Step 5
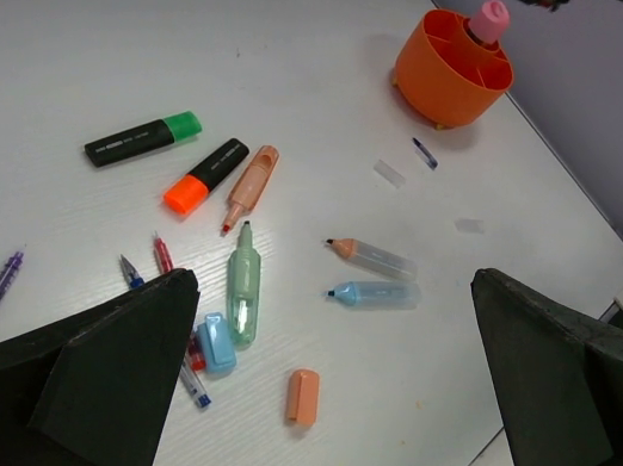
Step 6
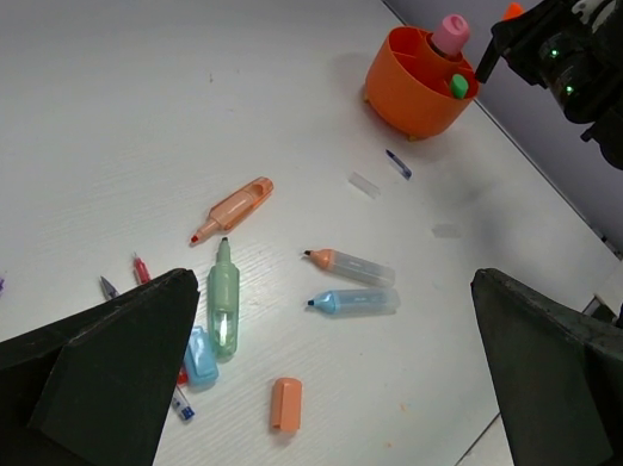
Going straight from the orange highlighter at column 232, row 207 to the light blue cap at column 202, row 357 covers 15.3 cm.
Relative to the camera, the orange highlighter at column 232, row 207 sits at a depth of 46.0 cm.
